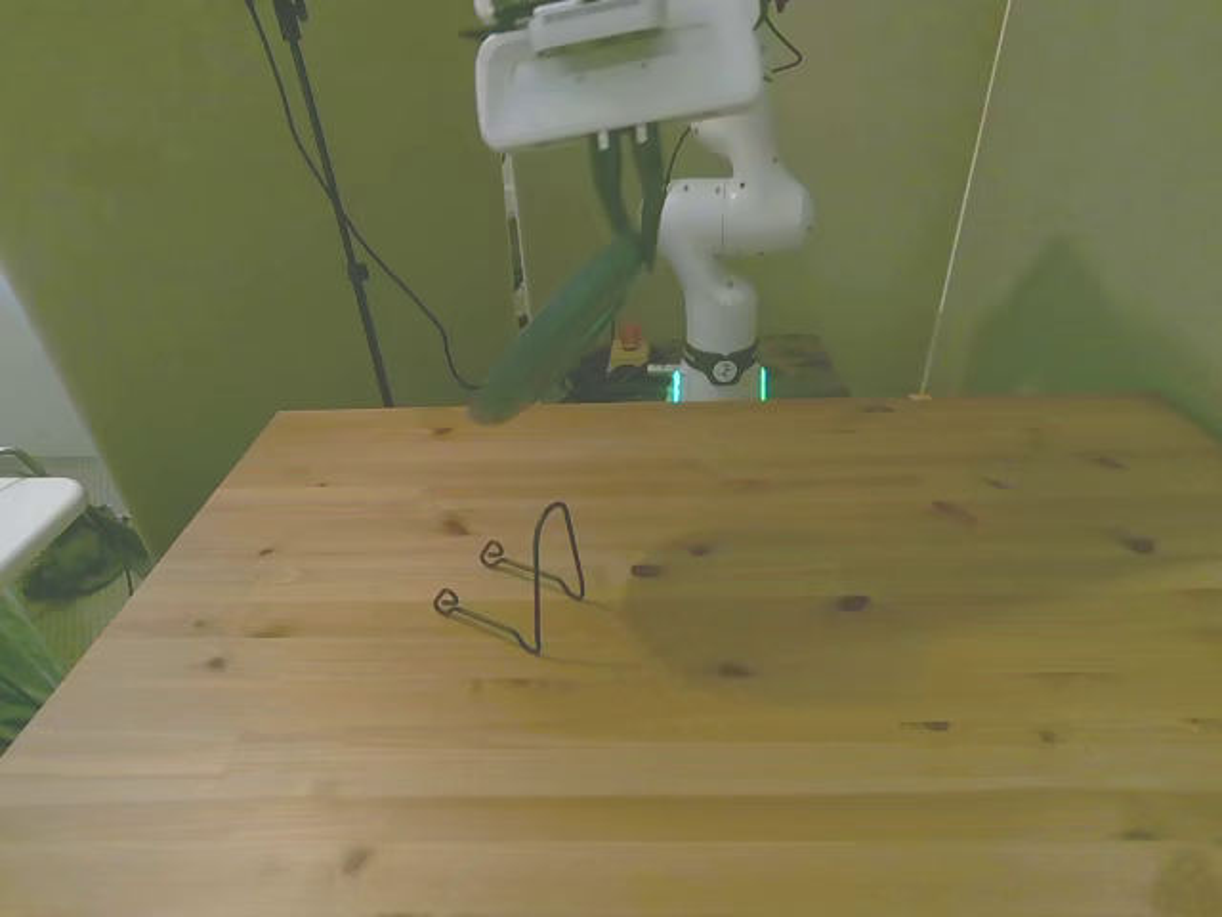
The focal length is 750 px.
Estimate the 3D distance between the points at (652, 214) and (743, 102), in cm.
9.7
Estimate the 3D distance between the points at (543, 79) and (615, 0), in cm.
6.9
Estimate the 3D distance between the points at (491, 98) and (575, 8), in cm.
8.1
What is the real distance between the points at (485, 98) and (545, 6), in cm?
7.1
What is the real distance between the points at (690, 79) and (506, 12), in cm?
13.0
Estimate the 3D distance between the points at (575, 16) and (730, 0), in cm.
10.3
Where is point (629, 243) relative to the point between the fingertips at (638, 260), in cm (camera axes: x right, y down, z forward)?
-0.7, -0.9, -1.2
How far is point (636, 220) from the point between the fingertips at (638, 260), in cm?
3.0
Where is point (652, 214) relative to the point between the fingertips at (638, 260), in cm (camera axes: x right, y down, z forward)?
0.9, -2.9, -1.4
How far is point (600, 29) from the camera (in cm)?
50.5
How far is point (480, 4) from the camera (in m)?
0.501
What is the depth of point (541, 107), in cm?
52.3
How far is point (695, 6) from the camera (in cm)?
49.1
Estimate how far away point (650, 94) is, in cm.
50.9
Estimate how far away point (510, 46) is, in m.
0.515
